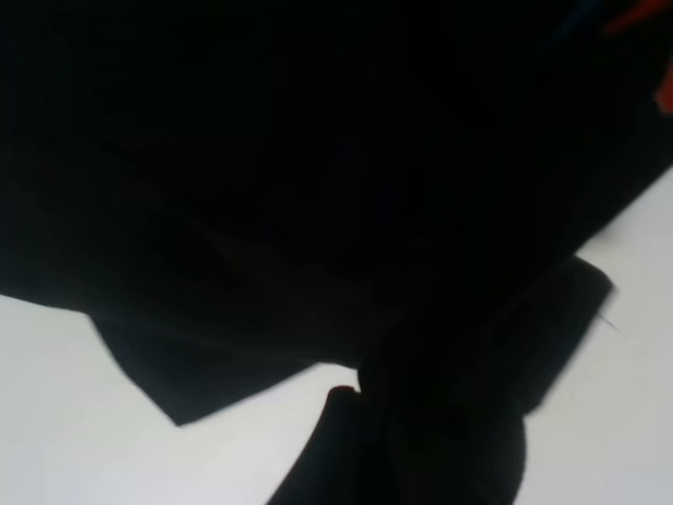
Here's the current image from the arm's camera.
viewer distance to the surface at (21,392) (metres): 0.26
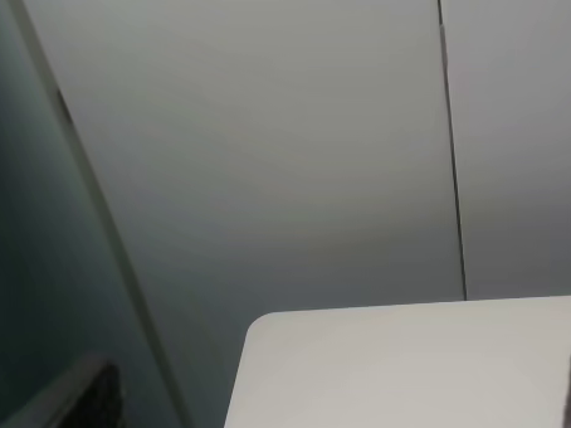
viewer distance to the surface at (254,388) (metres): 0.77
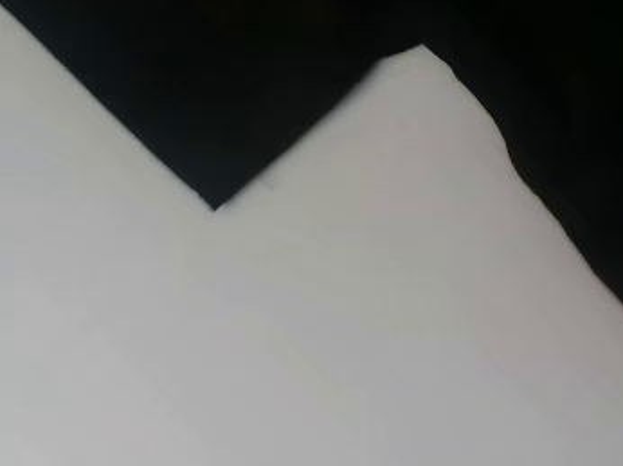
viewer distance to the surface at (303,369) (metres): 0.29
